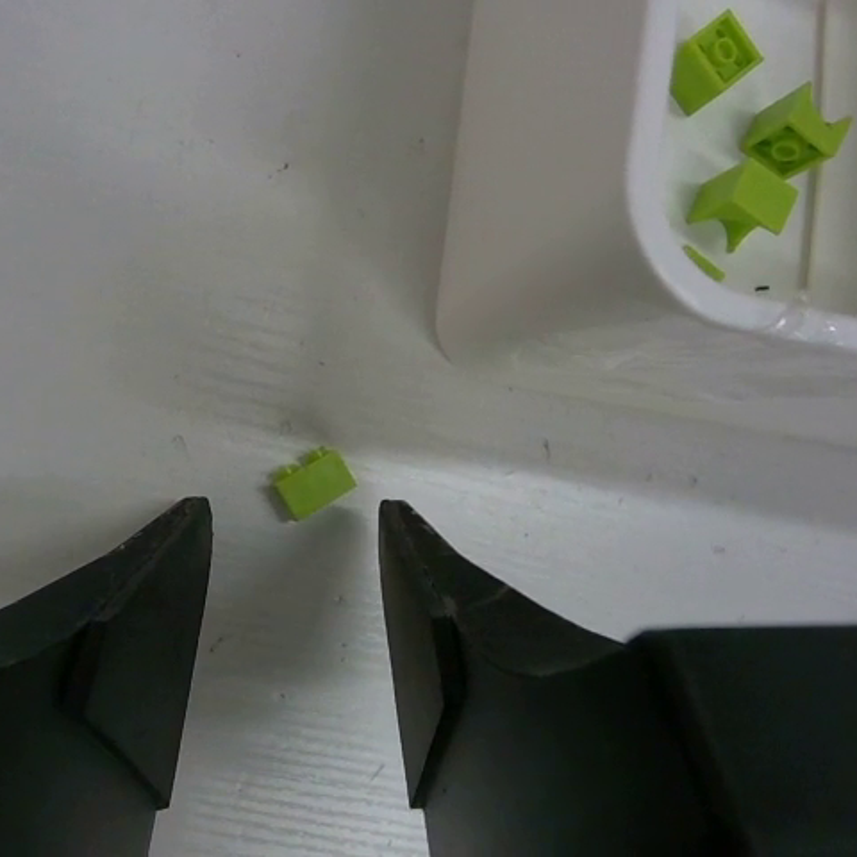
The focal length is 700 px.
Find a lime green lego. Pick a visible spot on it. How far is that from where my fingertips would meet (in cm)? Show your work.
Where the fingertips would meet: pixel (303, 514), depth ≈ 14.9 cm
Lime green lego: pixel (713, 61), depth ≈ 17.4 cm
Ahead = object depth − fingertip depth = 17.4 − 14.9 = 2.5 cm
Right of the fingertips ≈ 10.2 cm
Down from the fingertips ≈ -11.1 cm
Straight-line distance = √(ahead² + right² + down²) = √(2.5² + 10.2² + (-11.1)²) = 15.3 cm
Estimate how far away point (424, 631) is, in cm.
8.6
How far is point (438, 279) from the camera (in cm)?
16.9
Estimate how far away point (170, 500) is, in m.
0.153
